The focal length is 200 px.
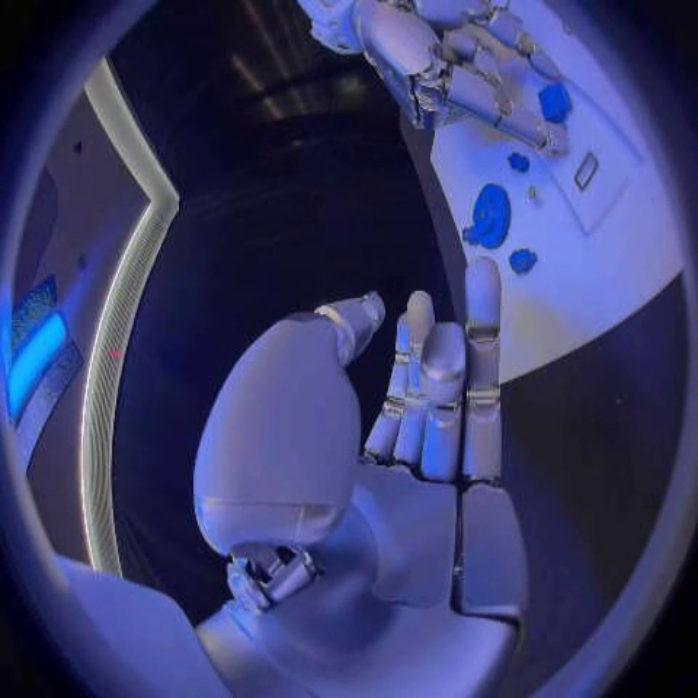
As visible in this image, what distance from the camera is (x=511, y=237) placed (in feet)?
0.482

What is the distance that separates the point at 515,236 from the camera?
0.460 feet

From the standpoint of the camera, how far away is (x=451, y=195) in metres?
0.260

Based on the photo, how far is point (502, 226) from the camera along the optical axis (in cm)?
15.0

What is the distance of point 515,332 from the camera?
157mm

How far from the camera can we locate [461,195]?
231mm

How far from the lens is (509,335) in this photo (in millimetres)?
167

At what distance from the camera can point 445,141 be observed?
238 mm

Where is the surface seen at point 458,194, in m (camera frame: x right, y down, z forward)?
(0.167, -0.189, 0.238)

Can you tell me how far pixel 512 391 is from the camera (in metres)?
0.164
